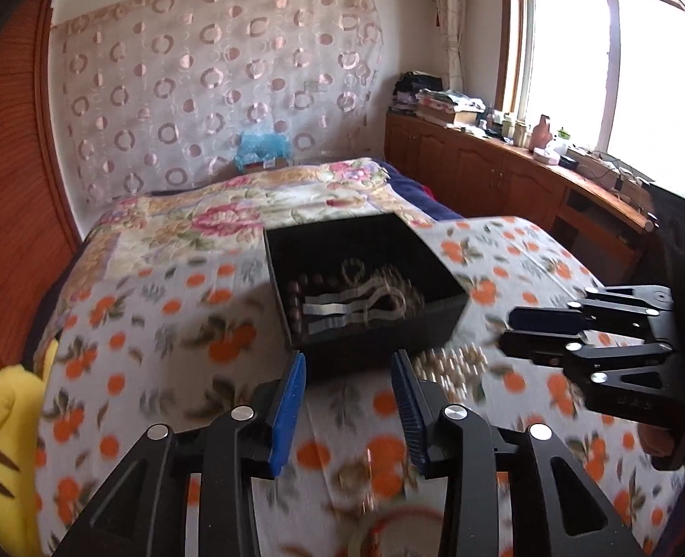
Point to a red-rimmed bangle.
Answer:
(397, 540)

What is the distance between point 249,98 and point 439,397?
6.838 feet

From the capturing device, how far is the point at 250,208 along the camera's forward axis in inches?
42.06

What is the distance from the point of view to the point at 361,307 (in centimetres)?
23.0

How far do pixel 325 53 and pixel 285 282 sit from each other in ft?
6.674

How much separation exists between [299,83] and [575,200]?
1.807 metres

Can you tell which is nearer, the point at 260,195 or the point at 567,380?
the point at 567,380

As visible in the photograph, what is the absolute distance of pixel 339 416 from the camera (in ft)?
0.587

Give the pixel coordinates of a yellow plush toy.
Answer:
(1,436)

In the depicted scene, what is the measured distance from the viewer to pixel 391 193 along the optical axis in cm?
120.6

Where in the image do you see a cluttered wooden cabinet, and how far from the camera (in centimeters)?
(514,172), 120.0 centimeters

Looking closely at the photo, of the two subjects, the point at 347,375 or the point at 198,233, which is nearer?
the point at 347,375

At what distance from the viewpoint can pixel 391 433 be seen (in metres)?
0.170

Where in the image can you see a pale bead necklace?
(449, 366)

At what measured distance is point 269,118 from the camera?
1.759 metres

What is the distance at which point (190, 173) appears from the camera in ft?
5.636

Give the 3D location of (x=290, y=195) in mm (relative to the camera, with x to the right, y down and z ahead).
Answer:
(-214, -343, 1152)

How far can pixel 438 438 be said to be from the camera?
0.066 m

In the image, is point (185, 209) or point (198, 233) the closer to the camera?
point (198, 233)

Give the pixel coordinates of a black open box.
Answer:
(363, 275)

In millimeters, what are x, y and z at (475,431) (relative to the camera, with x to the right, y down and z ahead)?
(34, 40, 62)

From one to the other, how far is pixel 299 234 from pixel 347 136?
2020 millimetres

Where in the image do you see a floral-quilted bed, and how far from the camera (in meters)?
(237, 210), 1.050 meters
